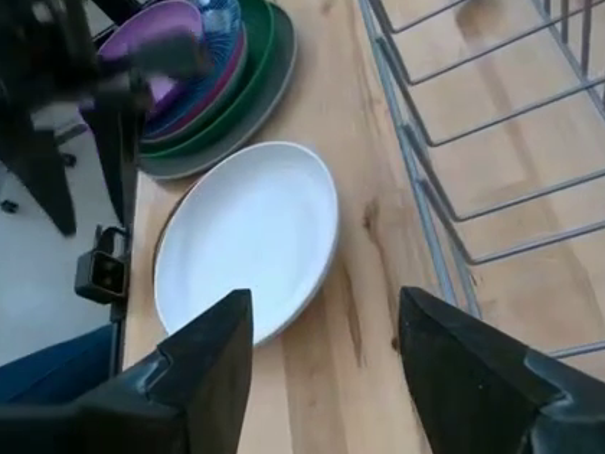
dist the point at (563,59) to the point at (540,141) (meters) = 0.08
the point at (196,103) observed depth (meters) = 0.50
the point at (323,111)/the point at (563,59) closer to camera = point at (563,59)
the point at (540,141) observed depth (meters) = 0.36
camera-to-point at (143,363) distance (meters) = 0.07
